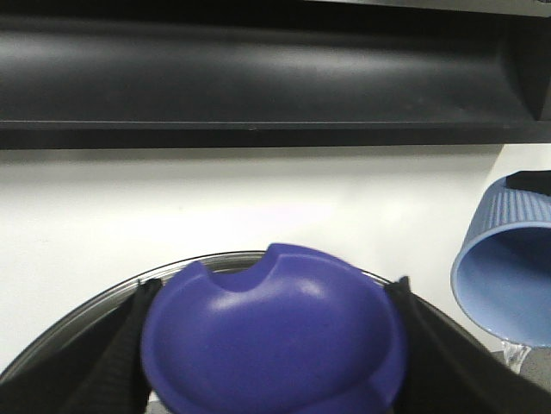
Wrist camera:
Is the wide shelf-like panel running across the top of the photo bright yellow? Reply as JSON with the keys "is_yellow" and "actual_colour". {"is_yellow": false, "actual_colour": "black"}
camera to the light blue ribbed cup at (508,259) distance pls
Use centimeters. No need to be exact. 29 centimetres
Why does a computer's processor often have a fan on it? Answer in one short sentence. The fan carries heat away so the processor doesn't overheat.
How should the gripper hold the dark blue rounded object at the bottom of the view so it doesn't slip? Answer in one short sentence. Grip it evenly from both sides, firmly enough that it can't slide out.
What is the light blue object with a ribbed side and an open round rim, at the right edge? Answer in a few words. A cup.
